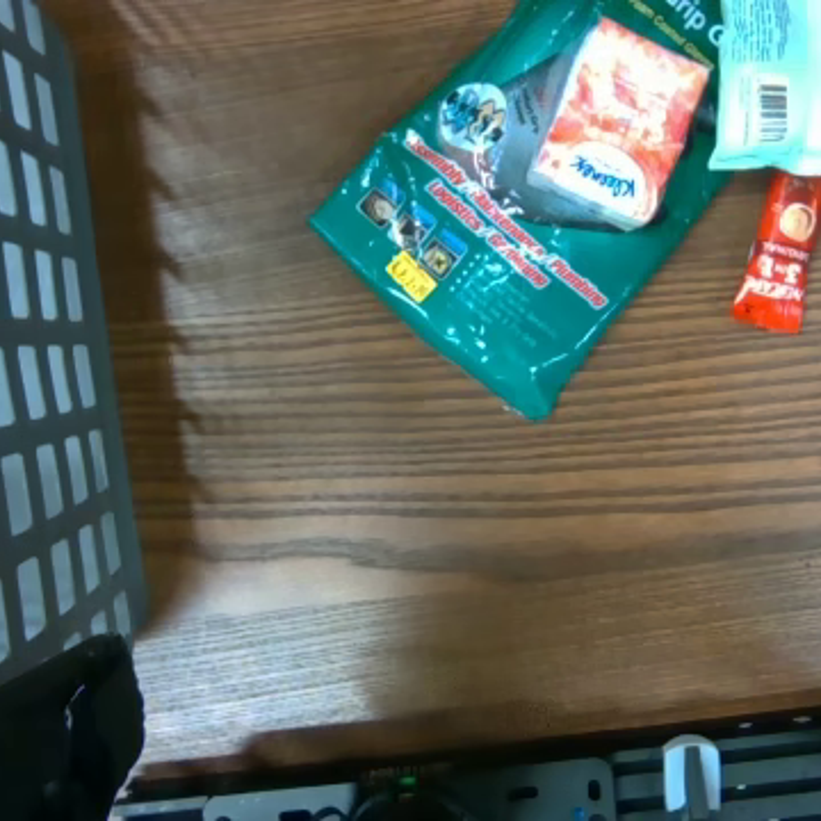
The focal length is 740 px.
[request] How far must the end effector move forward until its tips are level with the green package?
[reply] I'd say 26.3 centimetres.
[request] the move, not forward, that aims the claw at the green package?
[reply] Shift 1.0 centimetres to the right and 1.1 centimetres up.
